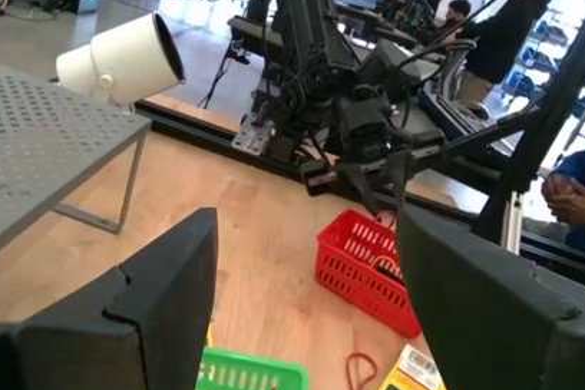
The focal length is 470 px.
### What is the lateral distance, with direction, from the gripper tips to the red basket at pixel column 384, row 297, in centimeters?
11.5 cm right

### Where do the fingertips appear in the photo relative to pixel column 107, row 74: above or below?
Below

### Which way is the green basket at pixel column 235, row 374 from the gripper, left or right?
Left

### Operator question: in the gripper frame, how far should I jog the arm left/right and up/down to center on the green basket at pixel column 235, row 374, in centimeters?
3.0 cm left / 19.1 cm down

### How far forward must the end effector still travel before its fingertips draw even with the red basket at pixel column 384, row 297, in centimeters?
31.1 cm

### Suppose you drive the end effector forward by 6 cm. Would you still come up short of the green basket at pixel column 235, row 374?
Yes

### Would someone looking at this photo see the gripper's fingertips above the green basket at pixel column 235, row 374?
Yes

